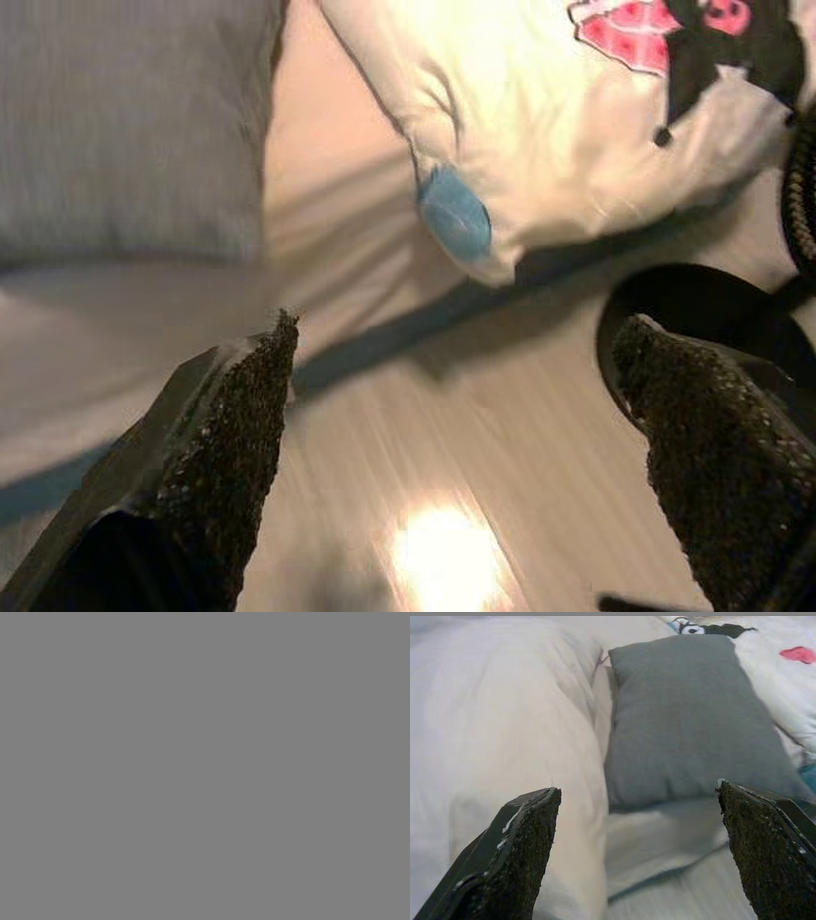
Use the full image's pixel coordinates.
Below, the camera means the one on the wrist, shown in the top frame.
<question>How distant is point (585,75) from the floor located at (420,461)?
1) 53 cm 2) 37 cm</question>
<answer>1</answer>
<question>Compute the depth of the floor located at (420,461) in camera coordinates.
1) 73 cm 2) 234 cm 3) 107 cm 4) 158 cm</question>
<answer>1</answer>
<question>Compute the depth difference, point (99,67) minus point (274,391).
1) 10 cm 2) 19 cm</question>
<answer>2</answer>
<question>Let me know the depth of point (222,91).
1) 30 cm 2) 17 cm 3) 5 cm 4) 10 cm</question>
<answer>1</answer>
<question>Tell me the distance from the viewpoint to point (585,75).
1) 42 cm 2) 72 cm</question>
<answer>1</answer>
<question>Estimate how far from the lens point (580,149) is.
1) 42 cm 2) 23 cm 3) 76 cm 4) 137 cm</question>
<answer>1</answer>
